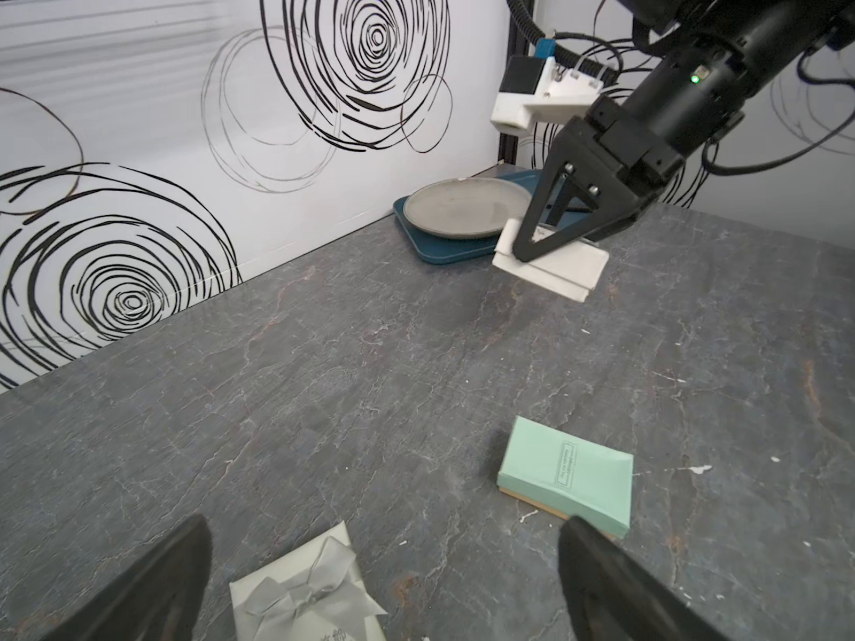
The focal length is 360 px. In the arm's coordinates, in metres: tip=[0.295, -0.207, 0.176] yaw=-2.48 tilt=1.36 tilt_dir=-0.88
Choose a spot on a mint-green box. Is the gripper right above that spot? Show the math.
Mint-green box: pixel (566, 478)
Spot straight below the gripper: below the picture
Gap right in the picture ≈ 0.107 m
Gap up in the picture ≈ 0.087 m
Picture right, in the arm's axes = (cos(yaw), sin(yaw)) = (cos(-2.48), sin(-2.48)) = (-0.789, -0.614)
Picture up, in the arm's axes = (-sin(yaw), cos(yaw)) = (0.614, -0.789)
Move = gap right · picture right + gap up · picture up = 0.107 · (-0.789, -0.614) + 0.087 · (0.614, -0.789) = (-0.031, -0.134) m
New position = tip + move = (0.295, -0.207) + (-0.031, -0.134) = (0.264, -0.341) m
Length of the move = √((-0.031)² + (-0.134)²) = 0.138 m
Lined up (within 0.02 m)? 0.138 ≥ 0.02, so no
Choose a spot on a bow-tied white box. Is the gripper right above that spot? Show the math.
Bow-tied white box: pixel (309, 594)
Spot straight below the gripper: below the picture
Gap right in the picture ≈ -0.059 m
Gap up in the picture ≈ 0.024 m
Picture right, in the arm's axes = (cos(yaw), sin(yaw)) = (cos(-2.48), sin(-2.48)) = (-0.789, -0.614)
Picture up, in the arm's axes = (-sin(yaw), cos(yaw)) = (0.614, -0.789)
Move = gap right · picture right + gap up · picture up = -0.059 · (-0.789, -0.614) + 0.024 · (0.614, -0.789) = (0.061, 0.017) m
New position = tip + move = (0.295, -0.207) + (0.061, 0.017) = (0.356, -0.190) m
Length of the move = √(0.061² + 0.017²) = 0.063 m
Lined up (within 0.02 m)? 0.063 ≥ 0.02, so no
